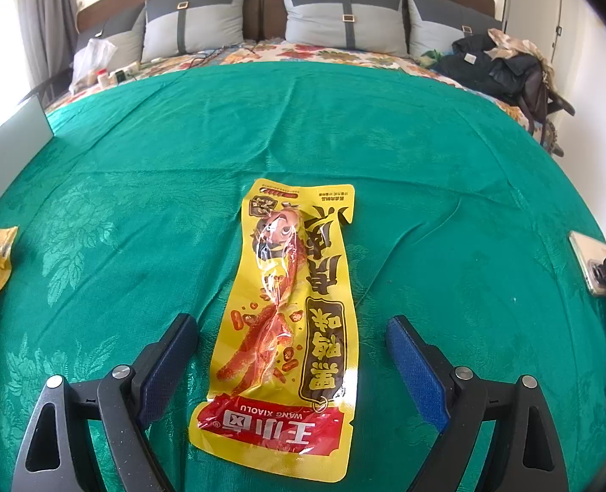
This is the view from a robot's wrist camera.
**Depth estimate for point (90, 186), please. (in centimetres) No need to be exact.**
Its depth is about 18 centimetres.

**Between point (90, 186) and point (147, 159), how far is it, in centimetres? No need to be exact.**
Best guess: 6 centimetres.

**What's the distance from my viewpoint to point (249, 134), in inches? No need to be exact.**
It's 9 inches away.

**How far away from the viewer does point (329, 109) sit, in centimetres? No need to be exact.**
About 26 centimetres.

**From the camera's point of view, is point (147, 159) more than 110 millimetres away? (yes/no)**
yes

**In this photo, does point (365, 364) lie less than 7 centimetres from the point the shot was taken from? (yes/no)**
no

